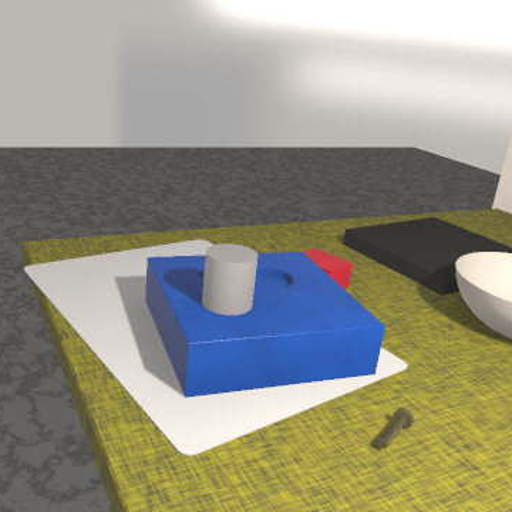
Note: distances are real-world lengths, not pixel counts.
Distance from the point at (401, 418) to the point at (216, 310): 16.6 cm
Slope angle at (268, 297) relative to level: 0°
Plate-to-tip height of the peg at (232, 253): 4.7 cm
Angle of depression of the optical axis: 22°
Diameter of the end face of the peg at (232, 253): 4.3 cm
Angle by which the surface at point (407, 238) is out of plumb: 90°
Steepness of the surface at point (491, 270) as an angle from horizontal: 63°
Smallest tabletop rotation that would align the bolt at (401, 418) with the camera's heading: 33°
